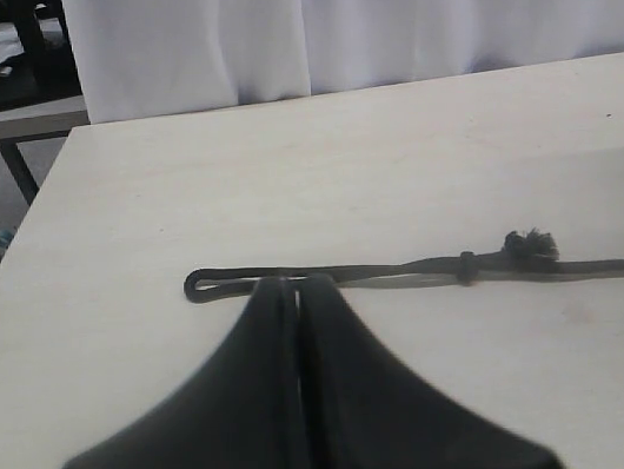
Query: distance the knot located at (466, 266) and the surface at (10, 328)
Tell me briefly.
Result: Estimated: 31.6 cm.
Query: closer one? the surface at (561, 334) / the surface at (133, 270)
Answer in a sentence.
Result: The surface at (561, 334) sits closer.
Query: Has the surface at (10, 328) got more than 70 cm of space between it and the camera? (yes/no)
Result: no
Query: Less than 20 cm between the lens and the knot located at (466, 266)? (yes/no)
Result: no
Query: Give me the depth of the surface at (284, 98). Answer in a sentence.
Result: The depth is 66.1 cm.
